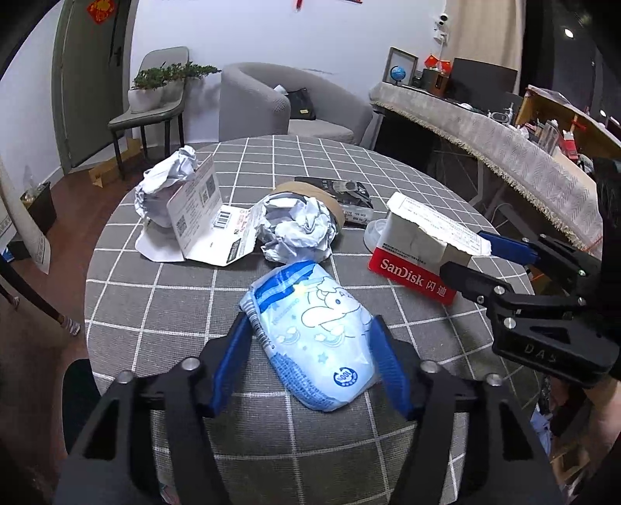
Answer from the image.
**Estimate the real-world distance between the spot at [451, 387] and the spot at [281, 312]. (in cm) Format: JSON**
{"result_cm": 8.2}

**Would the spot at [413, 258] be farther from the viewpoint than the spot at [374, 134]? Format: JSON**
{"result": false}

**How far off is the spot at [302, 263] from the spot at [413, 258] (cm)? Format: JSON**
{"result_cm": 8.7}

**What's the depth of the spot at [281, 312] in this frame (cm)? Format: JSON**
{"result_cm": 11.3}

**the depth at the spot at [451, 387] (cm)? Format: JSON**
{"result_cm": 6.1}

